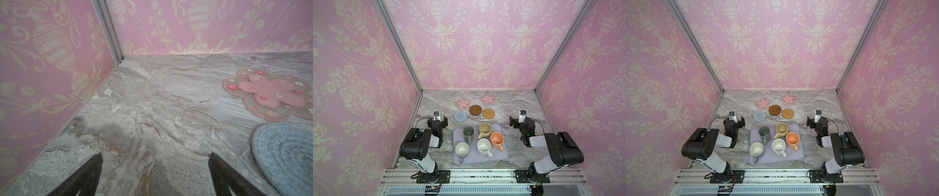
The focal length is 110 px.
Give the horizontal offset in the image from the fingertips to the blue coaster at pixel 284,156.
169 millimeters to the right, approximately.
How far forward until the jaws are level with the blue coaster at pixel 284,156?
31 millimeters or so.
